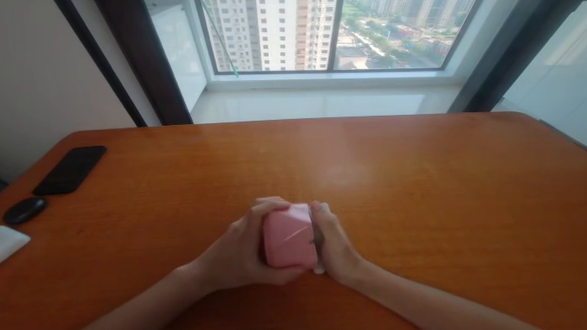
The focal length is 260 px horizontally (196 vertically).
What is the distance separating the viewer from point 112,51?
0.514 m

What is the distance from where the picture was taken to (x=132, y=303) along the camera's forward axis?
0.334m

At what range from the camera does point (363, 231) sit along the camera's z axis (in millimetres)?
434

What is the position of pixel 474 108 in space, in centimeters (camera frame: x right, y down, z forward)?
(56.6, -23.9, 81.2)

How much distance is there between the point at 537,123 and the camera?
2.128ft

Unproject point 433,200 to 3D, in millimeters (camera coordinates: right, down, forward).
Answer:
(237, 75, 470)

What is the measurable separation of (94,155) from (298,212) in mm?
546

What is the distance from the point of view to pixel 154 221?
46.1 cm

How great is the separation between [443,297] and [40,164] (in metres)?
0.799

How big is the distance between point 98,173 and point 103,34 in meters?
0.389

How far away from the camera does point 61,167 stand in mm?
564

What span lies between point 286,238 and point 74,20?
2.017 feet

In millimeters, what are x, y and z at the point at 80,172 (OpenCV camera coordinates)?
(-461, 19, 556)

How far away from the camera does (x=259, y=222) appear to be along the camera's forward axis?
341mm

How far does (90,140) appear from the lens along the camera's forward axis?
63.7 cm

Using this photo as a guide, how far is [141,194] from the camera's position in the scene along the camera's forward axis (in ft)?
1.662
